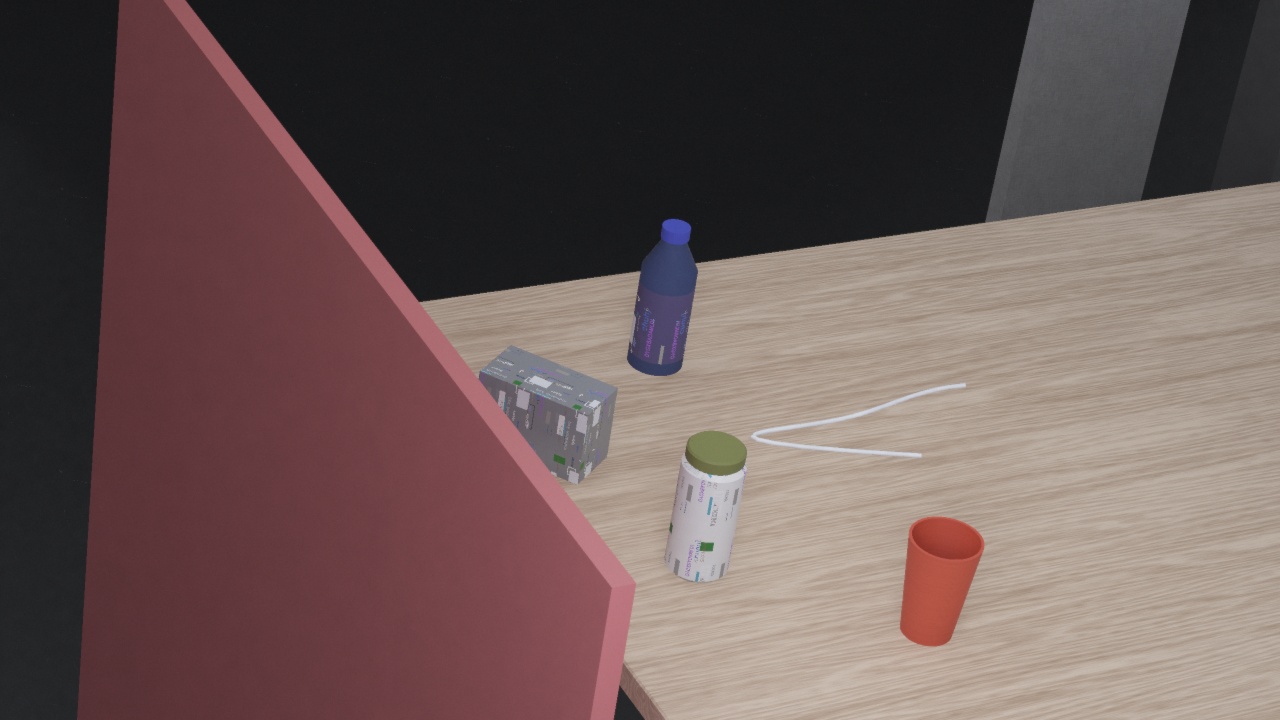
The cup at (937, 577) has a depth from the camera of 3.1 meters.
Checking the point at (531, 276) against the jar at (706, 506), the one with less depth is the jar at (706, 506).
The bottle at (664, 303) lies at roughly 3.4 meters from the camera.
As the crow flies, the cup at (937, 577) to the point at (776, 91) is 3.0 meters.
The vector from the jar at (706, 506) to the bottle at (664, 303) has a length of 0.4 meters.
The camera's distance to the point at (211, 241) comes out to 3.1 meters.
